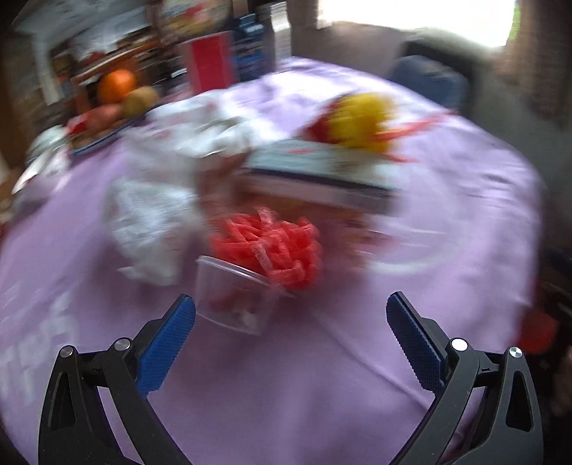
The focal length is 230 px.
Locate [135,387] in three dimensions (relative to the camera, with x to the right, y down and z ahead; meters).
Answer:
(-0.043, 0.044, 0.044)

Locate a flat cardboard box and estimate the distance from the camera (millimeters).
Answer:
[321, 173], 143 millimeters

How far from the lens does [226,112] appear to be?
21.9 cm

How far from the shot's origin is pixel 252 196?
0.538 feet

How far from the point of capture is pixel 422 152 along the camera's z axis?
0.270 meters

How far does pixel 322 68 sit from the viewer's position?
1.717ft

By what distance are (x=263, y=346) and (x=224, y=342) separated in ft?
0.086

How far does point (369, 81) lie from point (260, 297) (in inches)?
22.11

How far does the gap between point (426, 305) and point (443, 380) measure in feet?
0.346

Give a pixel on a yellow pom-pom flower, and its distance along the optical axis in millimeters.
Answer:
[363, 120], 140 millimeters

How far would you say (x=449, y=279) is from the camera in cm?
15.1

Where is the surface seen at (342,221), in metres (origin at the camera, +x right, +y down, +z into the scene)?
(0.037, -0.007, 0.147)

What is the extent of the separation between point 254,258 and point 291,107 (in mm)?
331

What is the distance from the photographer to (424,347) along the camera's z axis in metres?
0.067

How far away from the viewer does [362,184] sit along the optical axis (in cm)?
13.4

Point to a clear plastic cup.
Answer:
(234,297)

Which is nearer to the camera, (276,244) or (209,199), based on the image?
(276,244)

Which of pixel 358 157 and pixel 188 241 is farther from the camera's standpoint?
pixel 188 241

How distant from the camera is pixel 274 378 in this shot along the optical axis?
0.122 m

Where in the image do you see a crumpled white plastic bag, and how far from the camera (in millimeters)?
[151,222], 161 millimeters
